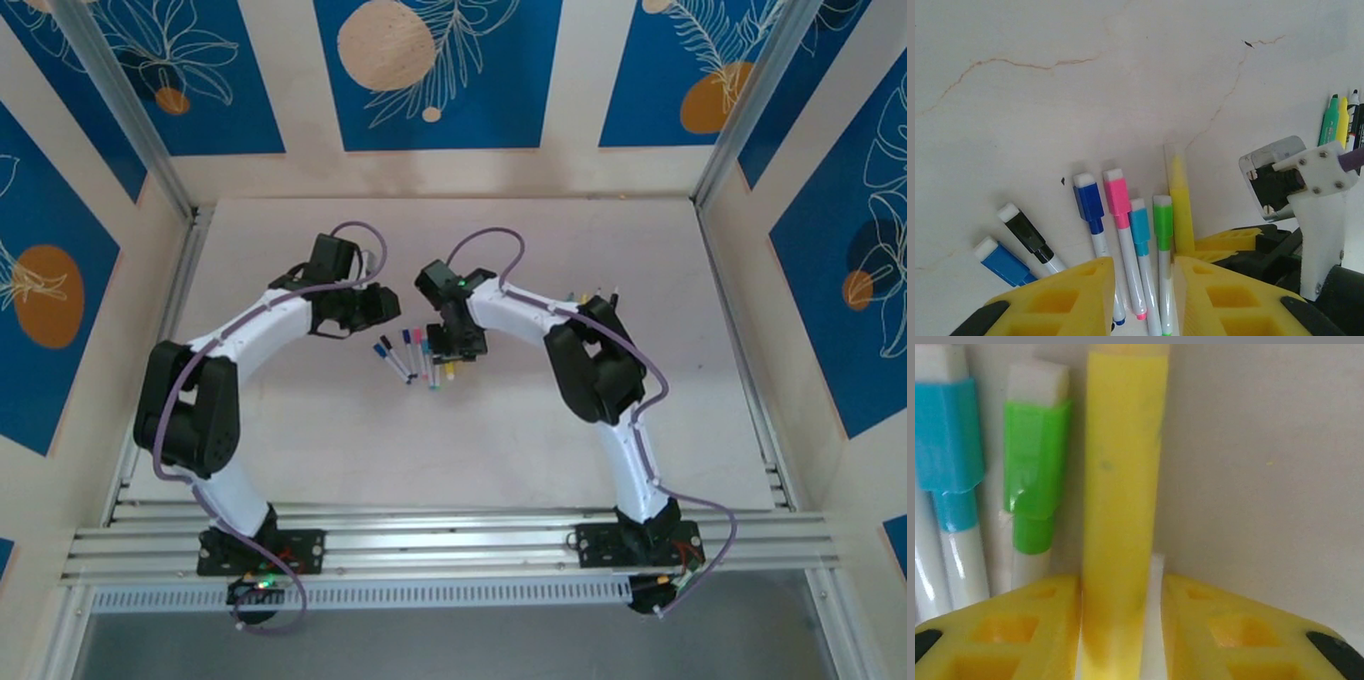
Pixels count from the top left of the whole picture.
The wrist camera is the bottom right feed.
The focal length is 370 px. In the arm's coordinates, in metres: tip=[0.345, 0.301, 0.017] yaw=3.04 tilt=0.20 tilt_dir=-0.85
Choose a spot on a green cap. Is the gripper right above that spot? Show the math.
Green cap: at (1038, 459)
Where the gripper would land: (1121, 591)
Offset right in the image ~ -0.015 m
Offset up in the image ~ 0.039 m
Image right, in the arm's axes = (cos(yaw), sin(yaw)) = (cos(3.04), sin(3.04)) = (-0.995, 0.101)
Image up, in the arm's axes = (-sin(yaw), cos(yaw)) = (-0.101, -0.995)
Move = offset right * image right + offset up * image up = -0.015 * (-0.995, 0.101) + 0.039 * (-0.101, -0.995) = (0.011, -0.040) m
Goal = tip + move = (0.345, 0.301) + (0.011, -0.040) = (0.356, 0.261) m
Length of the move = sqrt(0.011**2 + (-0.040)**2) = 0.041 m
Lined up (within 0.02 m)? 0.041 >= 0.02, so no
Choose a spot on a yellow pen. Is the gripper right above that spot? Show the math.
Yellow pen: at (1126, 449)
Where the gripper would land: (1121, 591)
Offset right in the image ~ 0.003 m
Offset up in the image ~ 0.041 m
Image right, in the arm's axes = (cos(yaw), sin(yaw)) = (cos(3.04), sin(3.04)) = (-0.995, 0.101)
Image up, in the arm's axes = (-sin(yaw), cos(yaw)) = (-0.101, -0.995)
Move = offset right * image right + offset up * image up = 0.003 * (-0.995, 0.101) + 0.041 * (-0.101, -0.995) = (-0.007, -0.040) m
Goal = tip + move = (0.345, 0.301) + (-0.007, -0.040) = (0.338, 0.261) m
Length of the move = sqrt((-0.007)**2 + (-0.040)**2) = 0.041 m
Lined up (within 0.02 m)? 0.041 >= 0.02, so no
